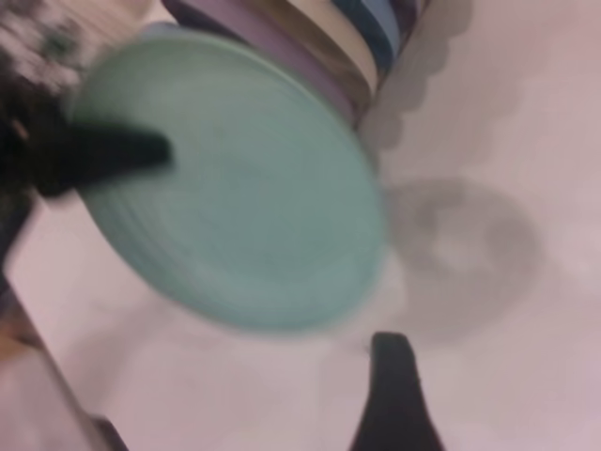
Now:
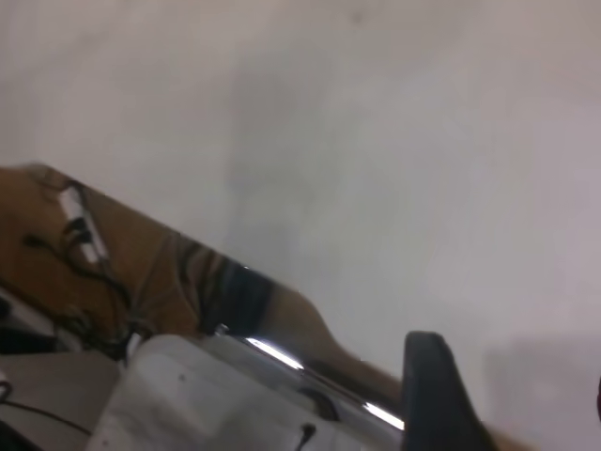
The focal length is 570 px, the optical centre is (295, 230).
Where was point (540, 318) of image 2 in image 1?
out of view
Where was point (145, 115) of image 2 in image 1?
[188, 398]
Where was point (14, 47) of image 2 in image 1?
[118, 298]
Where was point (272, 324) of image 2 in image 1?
out of view
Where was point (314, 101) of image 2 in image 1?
[323, 437]
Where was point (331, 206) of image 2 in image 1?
out of view
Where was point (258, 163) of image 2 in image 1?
out of view
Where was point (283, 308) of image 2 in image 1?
out of view
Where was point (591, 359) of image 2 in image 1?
out of view
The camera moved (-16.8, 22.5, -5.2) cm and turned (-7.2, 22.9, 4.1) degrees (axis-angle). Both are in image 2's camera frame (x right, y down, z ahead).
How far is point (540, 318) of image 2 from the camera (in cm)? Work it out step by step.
Same point in image 1: out of view, so can't triangulate
Depth ≈ 41.4 cm
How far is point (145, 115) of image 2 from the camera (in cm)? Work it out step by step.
Same point in image 1: (188, 398)
Lens distortion: small
Corrected for the turn = (188, 398) rotated by (7.2, -22.9, -4.1) degrees = (-62, 360)
Disparity in y = 360 - 115 = 245 px
Pixels from centre = 360 - 230 = 130 px
Depth = (focal length × move down - pixels from centre × move ahead) / disparity = (570 × 22.5 - 130 × (-5.2)) / 245 = (12825 - (-676)) / 245 = 13501 / 245 = 55.1 cm
